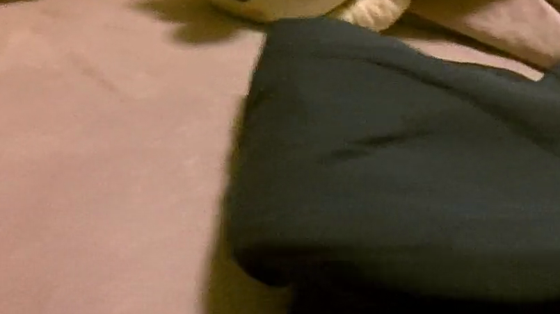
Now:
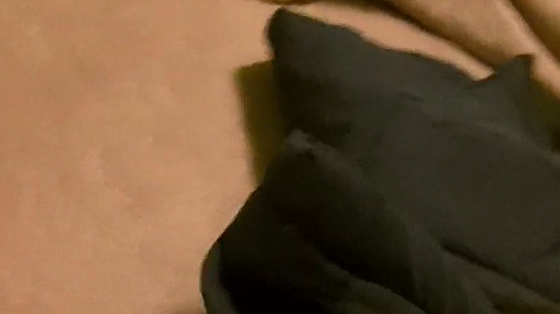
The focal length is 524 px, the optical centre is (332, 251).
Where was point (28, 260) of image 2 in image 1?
[137, 227]
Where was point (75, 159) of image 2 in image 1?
[177, 161]
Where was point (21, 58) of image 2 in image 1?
[130, 95]
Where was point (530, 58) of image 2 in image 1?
out of view
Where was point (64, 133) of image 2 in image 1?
[168, 144]
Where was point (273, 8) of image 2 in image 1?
hidden
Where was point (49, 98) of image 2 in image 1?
[154, 121]
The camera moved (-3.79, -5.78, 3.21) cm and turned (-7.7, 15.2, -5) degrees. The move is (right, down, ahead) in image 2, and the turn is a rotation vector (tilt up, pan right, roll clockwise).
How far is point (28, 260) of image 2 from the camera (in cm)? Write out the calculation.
In image 1: (137, 227)
Lens distortion: too large to triangulate
Depth by eye ~ 17.9 cm
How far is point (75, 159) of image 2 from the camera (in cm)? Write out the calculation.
In image 1: (177, 161)
Lens distortion: too large to triangulate
Depth by eye ~ 21.8 cm
